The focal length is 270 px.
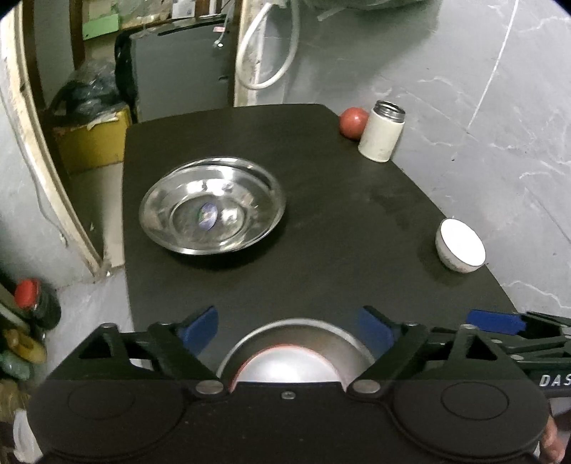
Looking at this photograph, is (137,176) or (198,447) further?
(137,176)

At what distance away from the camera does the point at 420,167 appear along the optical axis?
439mm

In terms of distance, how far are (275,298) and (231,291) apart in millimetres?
46

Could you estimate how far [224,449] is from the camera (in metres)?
0.039

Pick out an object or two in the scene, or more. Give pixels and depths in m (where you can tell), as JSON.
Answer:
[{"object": "red fruit", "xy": [353, 123], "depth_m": 0.479}, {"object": "white red-rimmed bowl", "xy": [289, 368]}, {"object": "white flask", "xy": [380, 134], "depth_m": 0.437}]

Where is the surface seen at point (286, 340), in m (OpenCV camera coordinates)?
(-0.002, 0.073, 0.196)

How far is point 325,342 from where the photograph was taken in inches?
7.76

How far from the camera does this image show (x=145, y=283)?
256 millimetres

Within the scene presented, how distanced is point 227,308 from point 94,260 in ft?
3.490

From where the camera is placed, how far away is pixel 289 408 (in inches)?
2.04

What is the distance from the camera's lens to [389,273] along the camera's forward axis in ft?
1.035

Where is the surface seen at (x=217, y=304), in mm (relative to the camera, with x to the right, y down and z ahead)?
(-72, 59, 258)

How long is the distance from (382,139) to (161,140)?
0.408 meters

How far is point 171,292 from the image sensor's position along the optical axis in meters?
0.256

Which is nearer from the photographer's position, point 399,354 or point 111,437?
point 111,437

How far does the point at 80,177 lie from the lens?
136.6cm

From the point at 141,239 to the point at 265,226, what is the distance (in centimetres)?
15.5

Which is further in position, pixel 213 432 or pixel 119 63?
pixel 119 63
